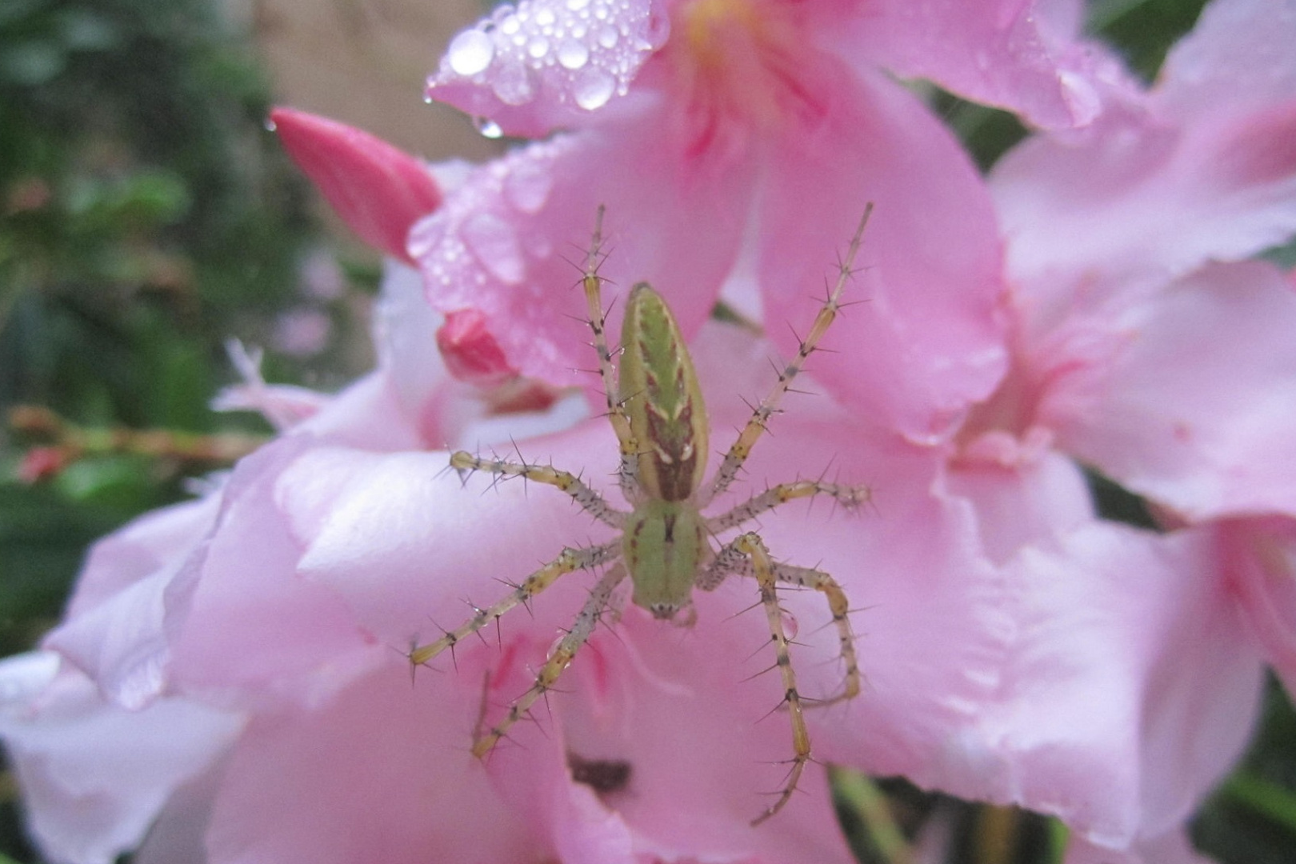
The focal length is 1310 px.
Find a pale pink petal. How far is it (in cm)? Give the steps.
Location: (895, 263)
Edge pixels: (837, 78), (935, 438)
Size in pixels = sqrt((935 - 837)^2 + (438 - 78)^2) = 373 px
Actual size ≈ 2.5 cm
Depth = focal length * actual size / size in pixels = 1310 * 2.5 / 373 = 8.8 cm
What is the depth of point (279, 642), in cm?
8.5
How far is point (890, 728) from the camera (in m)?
0.082
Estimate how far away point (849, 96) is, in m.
0.089
